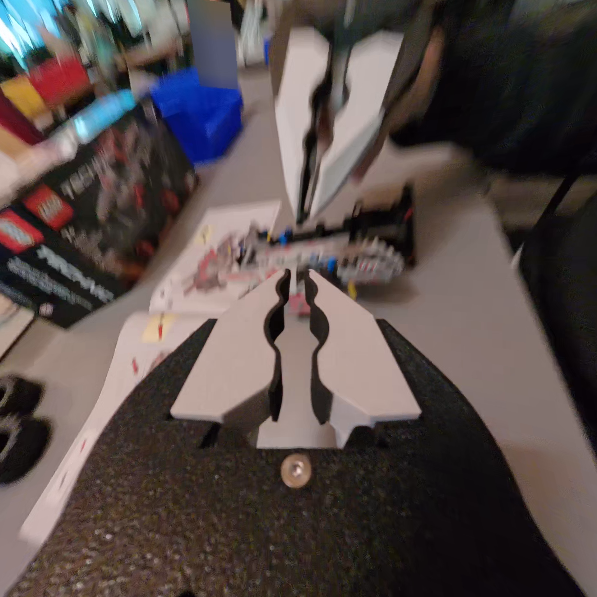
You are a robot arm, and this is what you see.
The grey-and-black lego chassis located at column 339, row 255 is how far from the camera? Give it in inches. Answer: 7.7 in
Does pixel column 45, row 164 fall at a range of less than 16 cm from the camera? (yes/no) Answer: No
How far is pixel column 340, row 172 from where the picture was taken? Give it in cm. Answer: 13.9 cm
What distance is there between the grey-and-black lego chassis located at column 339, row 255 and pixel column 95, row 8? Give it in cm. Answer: 541.4 cm
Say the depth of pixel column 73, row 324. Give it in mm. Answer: 322 mm
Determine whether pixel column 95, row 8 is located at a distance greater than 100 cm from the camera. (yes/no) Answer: Yes
